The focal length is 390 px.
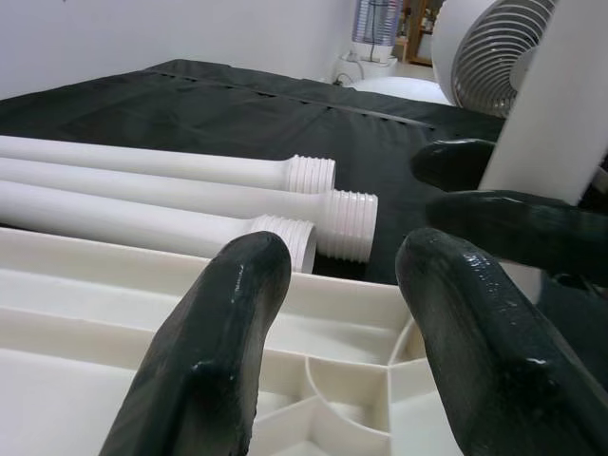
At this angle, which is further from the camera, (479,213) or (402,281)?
(479,213)

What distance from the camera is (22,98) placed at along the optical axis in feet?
1.610

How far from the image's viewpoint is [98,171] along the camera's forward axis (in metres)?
0.289

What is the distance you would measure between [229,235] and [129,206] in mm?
72

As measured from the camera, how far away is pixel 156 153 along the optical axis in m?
0.307

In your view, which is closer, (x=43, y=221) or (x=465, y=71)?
(x=43, y=221)

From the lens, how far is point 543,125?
0.443 ft

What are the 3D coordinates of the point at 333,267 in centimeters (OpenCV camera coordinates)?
(1.5, 2.4, 23.9)

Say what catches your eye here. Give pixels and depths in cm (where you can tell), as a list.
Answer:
- white fan (503, 57)
- held leg (560, 104): 13.0 cm
- round corner socket (381, 379): 16.0 cm

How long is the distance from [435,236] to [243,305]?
46mm

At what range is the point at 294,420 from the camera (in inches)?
5.78

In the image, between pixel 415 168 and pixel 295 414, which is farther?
pixel 415 168

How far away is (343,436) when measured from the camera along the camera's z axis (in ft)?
0.470

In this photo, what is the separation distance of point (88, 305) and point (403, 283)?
0.172 meters

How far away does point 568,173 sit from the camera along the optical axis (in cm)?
13.8

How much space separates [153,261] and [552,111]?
0.623 feet

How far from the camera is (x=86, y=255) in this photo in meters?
0.207

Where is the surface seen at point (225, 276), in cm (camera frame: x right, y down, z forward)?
(-1.5, 0.9, 7.1)
